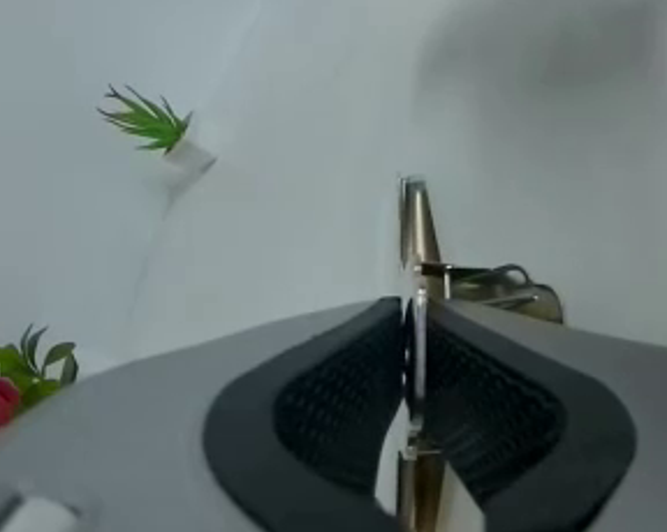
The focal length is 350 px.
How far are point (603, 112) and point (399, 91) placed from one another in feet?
0.45

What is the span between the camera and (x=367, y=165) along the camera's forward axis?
0.713 feet

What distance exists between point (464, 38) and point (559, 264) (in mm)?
162

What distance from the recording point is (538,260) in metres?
0.13

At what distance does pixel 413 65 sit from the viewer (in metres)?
0.21

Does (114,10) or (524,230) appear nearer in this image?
(524,230)

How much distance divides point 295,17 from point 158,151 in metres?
0.25

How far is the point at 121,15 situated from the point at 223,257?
362 mm

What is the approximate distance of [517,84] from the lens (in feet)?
0.49

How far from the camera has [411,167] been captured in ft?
0.63

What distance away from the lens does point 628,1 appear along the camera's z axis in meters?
0.10

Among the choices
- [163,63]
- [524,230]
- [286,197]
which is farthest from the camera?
[163,63]

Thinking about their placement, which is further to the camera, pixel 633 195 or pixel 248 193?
pixel 248 193

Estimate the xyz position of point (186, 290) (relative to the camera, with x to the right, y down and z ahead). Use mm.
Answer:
(-136, 27, 339)

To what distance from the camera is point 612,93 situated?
0.372 ft

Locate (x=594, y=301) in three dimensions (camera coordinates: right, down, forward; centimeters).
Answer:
(9.5, 2.1, 11.5)

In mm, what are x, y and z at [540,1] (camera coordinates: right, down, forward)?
(126, -156, 145)

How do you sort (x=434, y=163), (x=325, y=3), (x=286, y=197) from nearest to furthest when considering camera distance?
(x=434, y=163)
(x=286, y=197)
(x=325, y=3)

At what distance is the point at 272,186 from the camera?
0.29m

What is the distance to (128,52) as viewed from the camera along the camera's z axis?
37.6cm

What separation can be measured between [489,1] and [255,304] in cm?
27.2

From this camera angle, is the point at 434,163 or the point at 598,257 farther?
the point at 434,163

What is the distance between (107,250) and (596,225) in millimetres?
456
